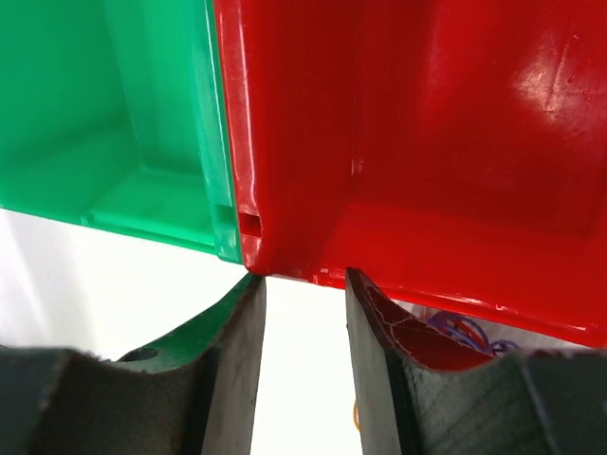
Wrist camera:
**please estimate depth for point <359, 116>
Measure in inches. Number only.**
6.6

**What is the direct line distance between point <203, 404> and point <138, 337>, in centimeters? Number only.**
30.3

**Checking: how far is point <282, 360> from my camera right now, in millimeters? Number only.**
273

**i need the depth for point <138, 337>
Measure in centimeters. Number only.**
33.3

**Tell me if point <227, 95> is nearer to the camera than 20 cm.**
yep

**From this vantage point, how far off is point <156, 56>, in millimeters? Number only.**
187

